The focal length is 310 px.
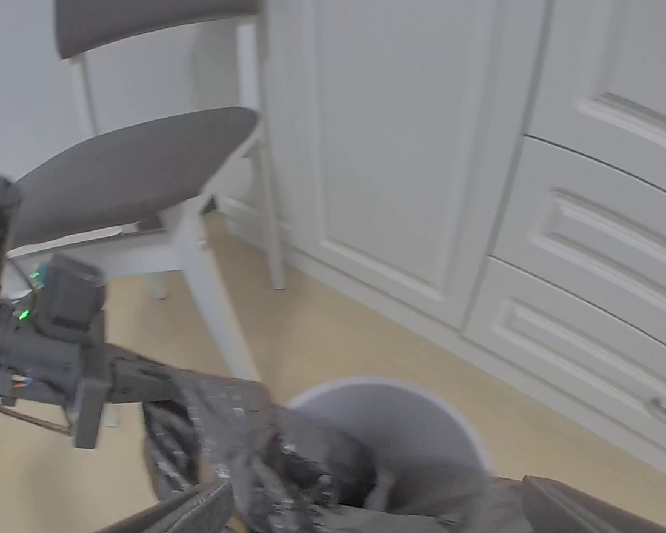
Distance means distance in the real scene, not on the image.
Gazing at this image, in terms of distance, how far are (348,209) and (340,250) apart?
0.350 ft

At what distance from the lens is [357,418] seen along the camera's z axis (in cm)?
32.6

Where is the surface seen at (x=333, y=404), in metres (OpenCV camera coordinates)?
(-0.001, 0.145, 0.312)

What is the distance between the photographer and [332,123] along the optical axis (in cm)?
53.2

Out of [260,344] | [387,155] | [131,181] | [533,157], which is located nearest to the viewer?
[131,181]

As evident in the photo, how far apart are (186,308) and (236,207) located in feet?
1.042

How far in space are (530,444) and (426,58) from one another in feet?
2.076

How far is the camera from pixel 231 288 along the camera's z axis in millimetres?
828

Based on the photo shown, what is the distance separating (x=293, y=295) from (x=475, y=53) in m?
0.625

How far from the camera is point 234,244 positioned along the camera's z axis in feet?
3.257

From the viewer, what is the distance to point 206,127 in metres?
0.432

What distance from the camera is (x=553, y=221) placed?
0.349m

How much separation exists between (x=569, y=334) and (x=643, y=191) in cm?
23.8

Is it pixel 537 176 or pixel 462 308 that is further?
pixel 462 308

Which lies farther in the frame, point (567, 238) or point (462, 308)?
point (462, 308)

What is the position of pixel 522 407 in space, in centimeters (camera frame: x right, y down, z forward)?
(36.2, 26.0, 49.2)

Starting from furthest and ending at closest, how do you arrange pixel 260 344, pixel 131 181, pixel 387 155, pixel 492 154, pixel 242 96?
pixel 260 344
pixel 242 96
pixel 387 155
pixel 492 154
pixel 131 181

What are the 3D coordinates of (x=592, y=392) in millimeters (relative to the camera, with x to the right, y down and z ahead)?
(430, 193, 386)

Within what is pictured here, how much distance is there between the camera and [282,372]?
60.7 centimetres

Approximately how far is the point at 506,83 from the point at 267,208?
1.618ft

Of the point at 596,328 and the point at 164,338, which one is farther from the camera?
the point at 164,338

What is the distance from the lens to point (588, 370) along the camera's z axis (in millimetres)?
386

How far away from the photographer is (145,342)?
2.284 ft
